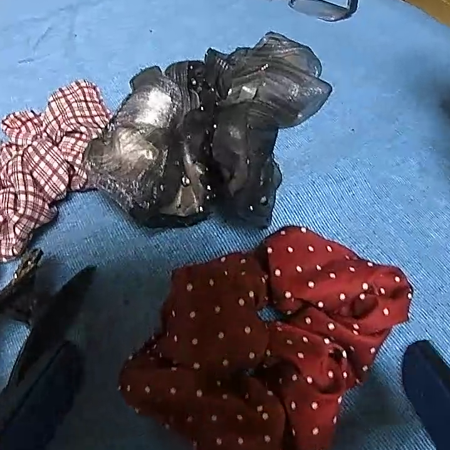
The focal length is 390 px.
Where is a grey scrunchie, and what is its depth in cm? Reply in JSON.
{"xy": [208, 127], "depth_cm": 14.0}
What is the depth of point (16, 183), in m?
0.146
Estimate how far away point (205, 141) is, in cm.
14.1
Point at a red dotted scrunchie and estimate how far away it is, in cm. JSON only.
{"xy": [271, 353], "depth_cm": 11.0}
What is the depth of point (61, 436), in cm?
11.9
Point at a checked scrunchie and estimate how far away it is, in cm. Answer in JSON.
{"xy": [32, 177], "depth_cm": 15.6}
